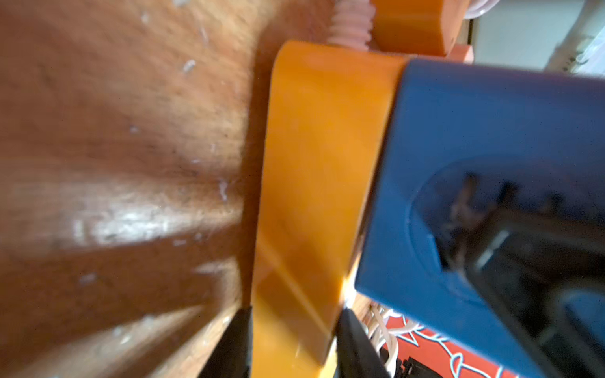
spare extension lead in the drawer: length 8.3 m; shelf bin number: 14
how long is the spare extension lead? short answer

8.3 m

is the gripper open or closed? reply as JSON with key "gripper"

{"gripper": "open"}

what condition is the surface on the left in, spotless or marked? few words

marked with pale specks

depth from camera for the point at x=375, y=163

0.066 m

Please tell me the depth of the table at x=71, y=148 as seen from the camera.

0.044 m

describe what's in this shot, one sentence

A close-up of an orange and blue boxy object on a brown wooden surface, with a blurry dark item against its blue face, two dark gripper tips at the bottom edge, and pale cables over something red at the lower right.

